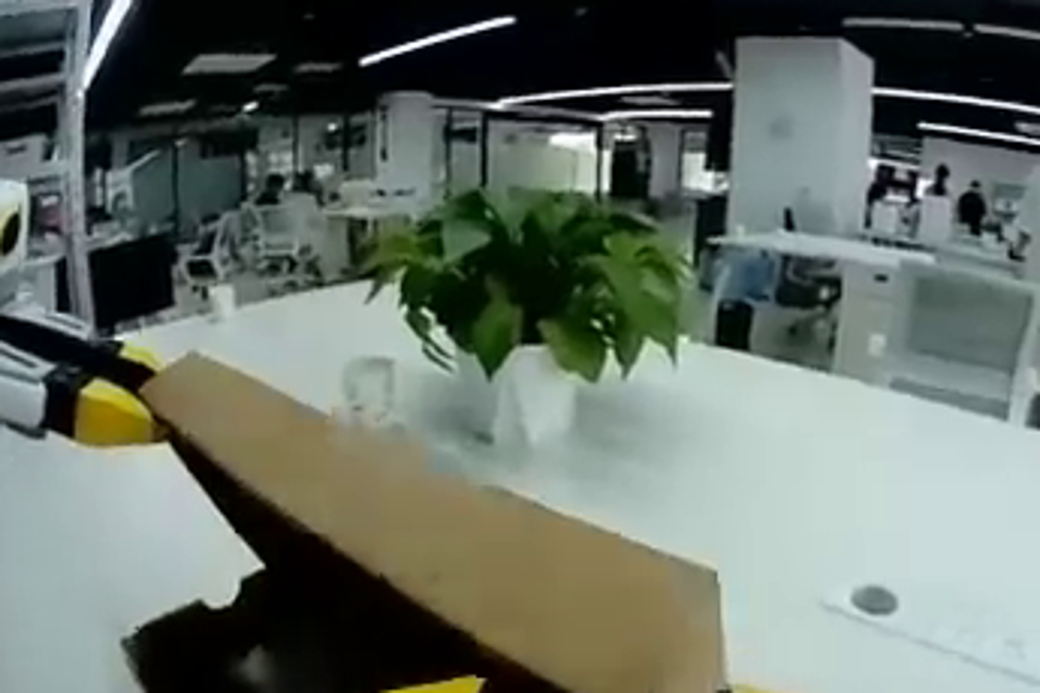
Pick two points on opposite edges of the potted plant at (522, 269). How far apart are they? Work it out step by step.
Actual size ≈ 24.0 cm
Edges: (473, 194), (594, 381)
Size in the image = √((594 − 473)² + (381 − 194)²) = 223 px
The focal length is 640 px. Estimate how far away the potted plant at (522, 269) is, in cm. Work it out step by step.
Depth = focal length × actual size / size in the image = 640 × 24.0 / 223 = 68.9 cm
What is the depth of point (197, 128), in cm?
518.0
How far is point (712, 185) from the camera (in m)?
5.78
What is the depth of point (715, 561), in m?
0.54
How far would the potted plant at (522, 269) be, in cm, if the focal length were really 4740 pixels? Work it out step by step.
Depth = focal length × actual size / size in the image = 4740 × 24.0 / 223 = 510.1 cm
